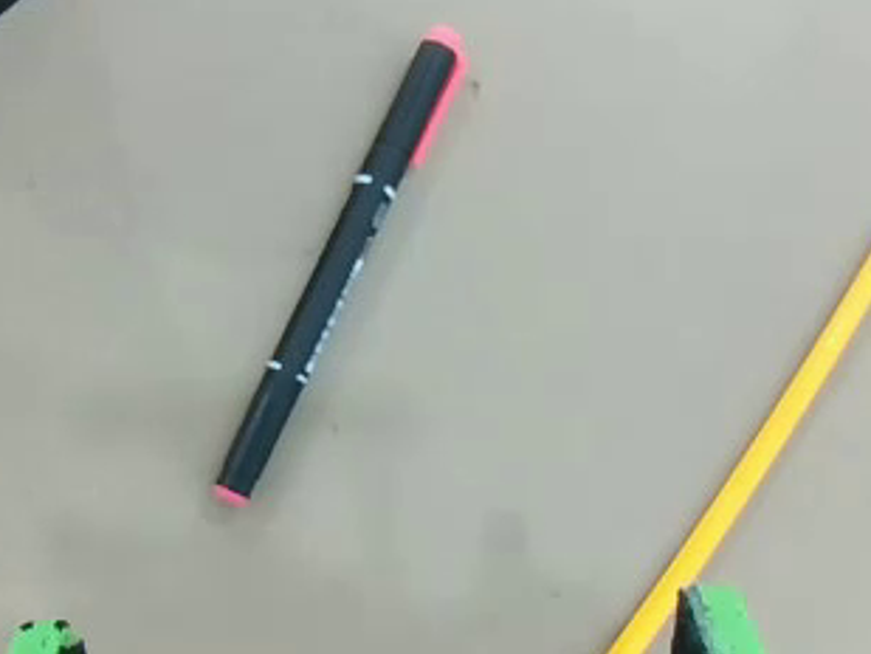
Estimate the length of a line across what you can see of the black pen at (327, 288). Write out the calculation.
True span ≈ 13.2 cm
Edge pixels: (222, 500), (455, 34)
Span in pixels = √((455 - 222)² + (500 - 34)²) = 521 px
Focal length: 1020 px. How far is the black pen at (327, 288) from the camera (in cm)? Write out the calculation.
Distance = focal length · true span / span in pixels = 1020 · 13.2 / 521 = 25.8 cm
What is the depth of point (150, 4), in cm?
25.2
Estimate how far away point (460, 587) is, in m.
0.250
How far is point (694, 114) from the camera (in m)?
0.270
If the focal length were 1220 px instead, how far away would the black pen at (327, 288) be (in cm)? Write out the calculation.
Distance = focal length · true span / span in pixels = 1220 · 13.2 / 521 = 30.9 cm
